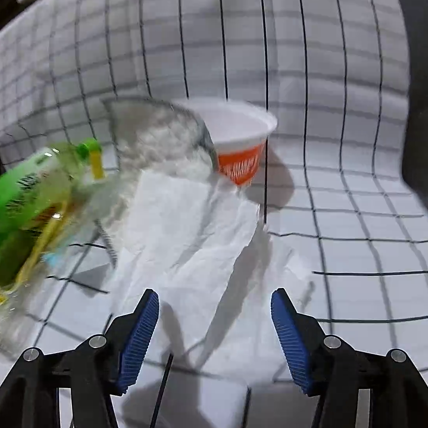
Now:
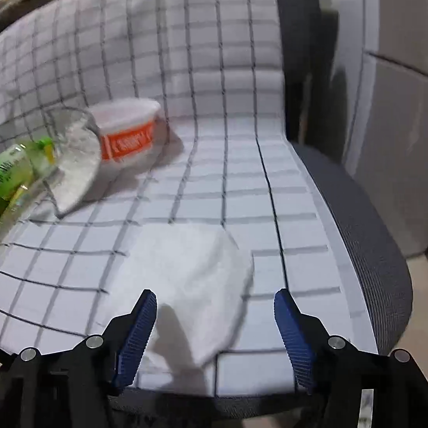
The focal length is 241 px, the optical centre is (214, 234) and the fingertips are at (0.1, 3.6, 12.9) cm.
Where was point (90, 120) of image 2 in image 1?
[203, 130]
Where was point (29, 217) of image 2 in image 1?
[69, 275]
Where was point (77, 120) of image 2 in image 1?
[164, 125]
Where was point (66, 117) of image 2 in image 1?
[141, 115]
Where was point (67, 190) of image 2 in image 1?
[131, 233]
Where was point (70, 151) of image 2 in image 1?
[141, 171]
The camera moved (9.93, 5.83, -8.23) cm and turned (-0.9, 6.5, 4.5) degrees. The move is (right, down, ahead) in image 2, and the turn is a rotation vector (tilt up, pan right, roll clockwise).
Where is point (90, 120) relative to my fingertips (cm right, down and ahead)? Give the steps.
In image 1: (203, 130)
Lens distortion: too large to triangulate
Depth by eye: about 20.3 cm
Right of the camera: about -12.6 cm
Down from the camera: about -11.6 cm
From the fingertips = (right, down, depth) - fingertips = (-12.6, -11.6, 20.3) - (0.1, 3.6, 12.9) = (-12.7, -15.2, 7.4) cm
Between the fingers? no
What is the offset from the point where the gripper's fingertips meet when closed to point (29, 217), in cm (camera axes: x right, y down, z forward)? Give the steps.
In image 1: (69, 275)
Lens distortion: too large to triangulate
Depth by eye: about 23.6 cm
Right of the camera: about -23.2 cm
Down from the camera: about -2.1 cm
From the fingertips = (right, down, depth) - fingertips = (-23.2, -2.1, 23.6) - (0.1, 3.6, 12.9) = (-23.3, -5.7, 10.7) cm
Between the fingers? no
